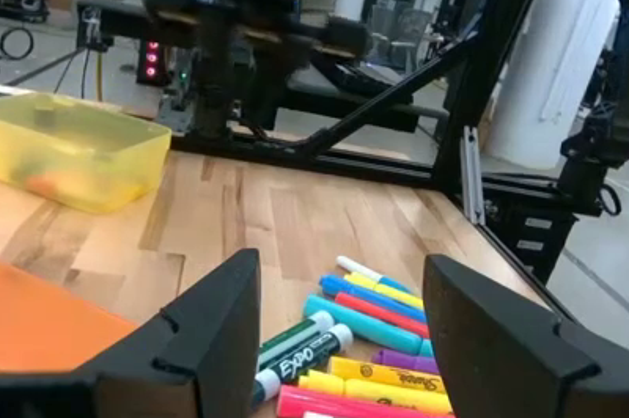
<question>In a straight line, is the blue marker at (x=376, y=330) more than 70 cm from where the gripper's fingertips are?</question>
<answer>no</answer>
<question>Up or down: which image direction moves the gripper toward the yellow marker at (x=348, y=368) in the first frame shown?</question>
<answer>down</answer>
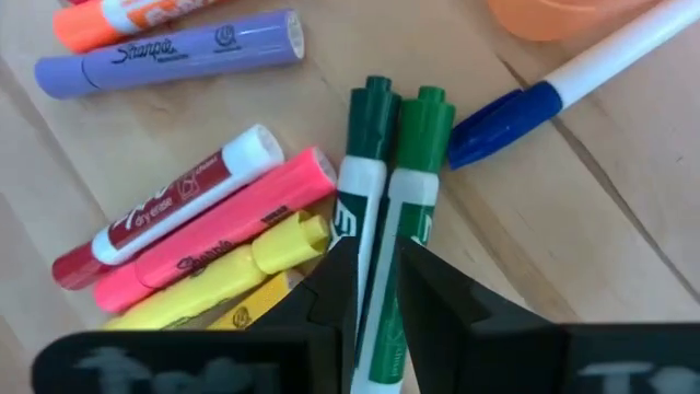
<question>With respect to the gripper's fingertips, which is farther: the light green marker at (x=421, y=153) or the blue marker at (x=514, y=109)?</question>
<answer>blue marker</answer>
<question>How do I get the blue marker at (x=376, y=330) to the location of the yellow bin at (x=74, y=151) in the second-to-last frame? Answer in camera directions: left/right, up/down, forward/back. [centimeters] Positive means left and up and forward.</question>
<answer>[+26.7, +14.2, +8.0]</answer>
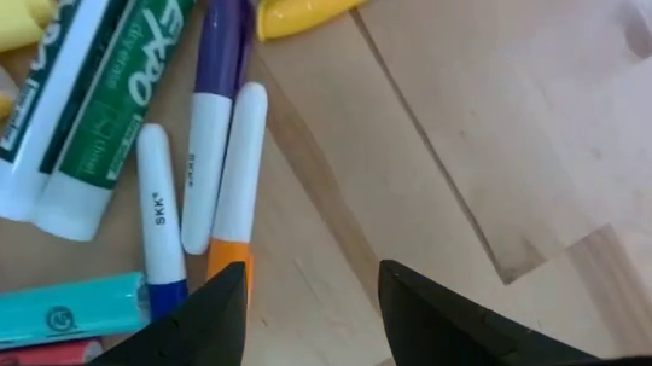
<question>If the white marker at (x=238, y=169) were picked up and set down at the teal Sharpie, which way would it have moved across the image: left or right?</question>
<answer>left</answer>
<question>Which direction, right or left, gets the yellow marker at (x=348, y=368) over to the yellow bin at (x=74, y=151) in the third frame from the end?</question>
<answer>left</answer>
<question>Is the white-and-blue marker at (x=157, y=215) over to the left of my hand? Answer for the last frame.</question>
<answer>yes</answer>
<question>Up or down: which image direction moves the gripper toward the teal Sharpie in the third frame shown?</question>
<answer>down</answer>
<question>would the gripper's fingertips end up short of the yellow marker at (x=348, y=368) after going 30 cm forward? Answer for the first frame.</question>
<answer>no</answer>
